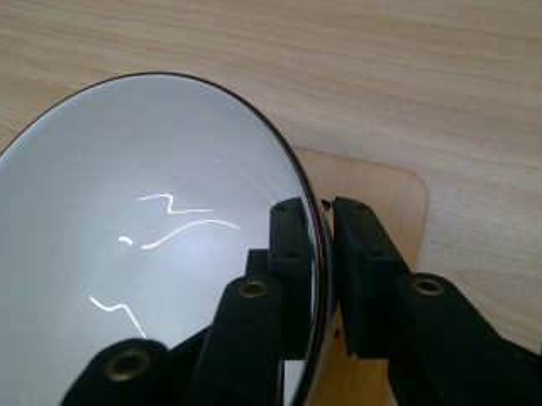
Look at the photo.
Input: So how far is the small orange-brown wooden mat located at column 378, row 195 from the point at column 193, row 389?
Output: about 12.5cm
Input: Say how far the point at column 368, row 63 is from the point at column 14, row 87.
Output: about 20.1cm
Input: The point at column 368, row 63 is how far from the camera?
Output: about 18.0cm
Input: What's the camera depth reading for the point at column 280, row 92?
Output: about 18.5cm
Input: Is it the small orange-brown wooden mat located at column 378, row 195 or the point at column 193, row 389 that's closer to the camera?
Output: the point at column 193, row 389
Input: Need the farther of the point at column 541, row 43 and the point at column 14, row 87 from the camera.
Output: the point at column 14, row 87
Input: Determine whether the point at column 498, row 17 is positioned at a distance of less than 13cm from the camera. Return a boolean.
Output: false
